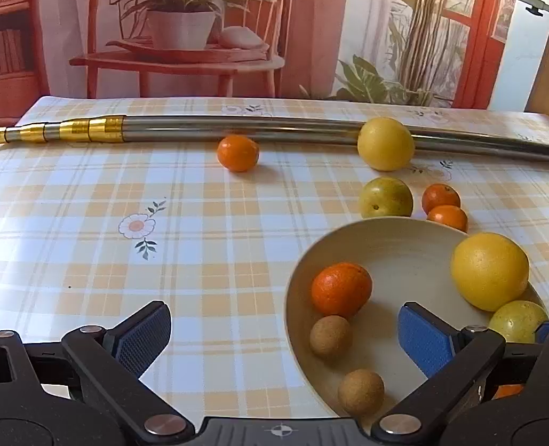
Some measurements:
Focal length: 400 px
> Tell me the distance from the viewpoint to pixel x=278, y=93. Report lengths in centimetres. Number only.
83.2
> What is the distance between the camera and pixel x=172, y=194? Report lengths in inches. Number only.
14.0
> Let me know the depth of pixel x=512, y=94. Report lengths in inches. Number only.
35.0
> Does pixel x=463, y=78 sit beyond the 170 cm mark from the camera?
nope
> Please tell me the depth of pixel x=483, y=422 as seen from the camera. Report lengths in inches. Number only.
2.2
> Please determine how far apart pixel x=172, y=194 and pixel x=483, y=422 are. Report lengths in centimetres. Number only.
33.1
